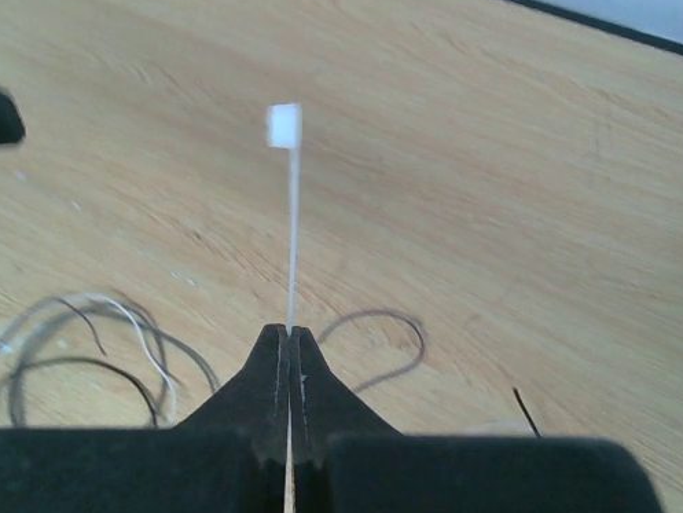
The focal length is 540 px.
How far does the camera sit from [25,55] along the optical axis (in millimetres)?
533

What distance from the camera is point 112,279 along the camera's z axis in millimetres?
426

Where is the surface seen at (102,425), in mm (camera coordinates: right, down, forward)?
(-176, 125, 382)

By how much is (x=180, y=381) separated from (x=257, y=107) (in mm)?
258

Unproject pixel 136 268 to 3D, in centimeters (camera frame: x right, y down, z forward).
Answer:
(-16.7, 1.0, 43.0)

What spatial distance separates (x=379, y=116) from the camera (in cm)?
49.3

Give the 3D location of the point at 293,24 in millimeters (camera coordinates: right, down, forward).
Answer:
(-49, -232, 544)

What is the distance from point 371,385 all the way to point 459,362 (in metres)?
0.066

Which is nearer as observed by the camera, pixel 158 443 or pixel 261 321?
pixel 158 443

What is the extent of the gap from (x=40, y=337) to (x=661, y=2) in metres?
0.633

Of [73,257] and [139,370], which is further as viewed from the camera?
[73,257]

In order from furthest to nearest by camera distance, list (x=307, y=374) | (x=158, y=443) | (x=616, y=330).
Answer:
(x=616, y=330) → (x=307, y=374) → (x=158, y=443)

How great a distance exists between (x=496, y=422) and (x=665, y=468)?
0.364 ft

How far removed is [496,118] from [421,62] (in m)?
0.092

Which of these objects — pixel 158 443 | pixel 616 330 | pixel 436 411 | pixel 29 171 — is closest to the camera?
pixel 158 443

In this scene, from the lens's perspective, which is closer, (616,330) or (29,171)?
(616,330)

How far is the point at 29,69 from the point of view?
52.5 cm

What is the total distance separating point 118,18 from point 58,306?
1.045ft

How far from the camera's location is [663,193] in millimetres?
456

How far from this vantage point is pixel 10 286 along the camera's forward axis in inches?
16.67

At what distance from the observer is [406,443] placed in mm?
34

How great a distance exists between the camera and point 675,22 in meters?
0.545

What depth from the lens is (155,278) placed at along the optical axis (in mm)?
426
